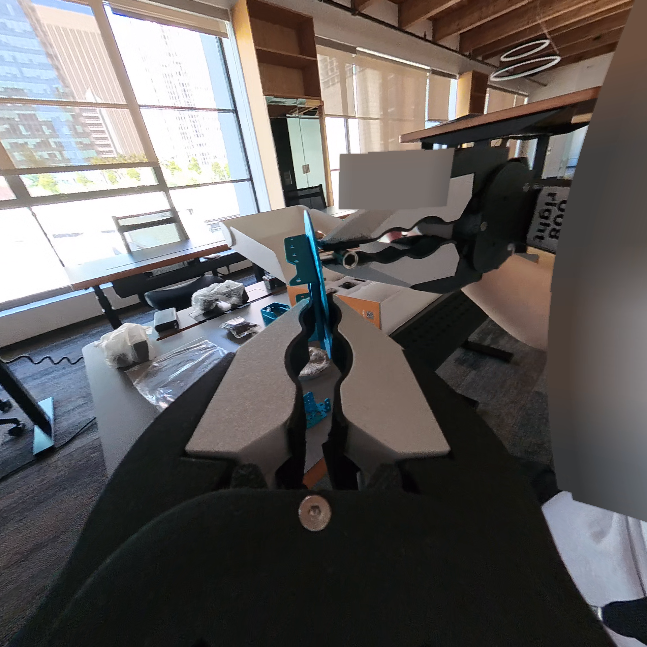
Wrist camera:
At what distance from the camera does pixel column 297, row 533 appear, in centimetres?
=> It's roughly 4.7 cm from the lens.
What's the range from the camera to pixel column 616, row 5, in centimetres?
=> Estimated at 443.4 cm.
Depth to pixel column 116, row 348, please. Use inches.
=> Looks like 23.1 in.
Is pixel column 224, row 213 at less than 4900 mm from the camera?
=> Yes
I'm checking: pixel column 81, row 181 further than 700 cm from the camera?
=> No
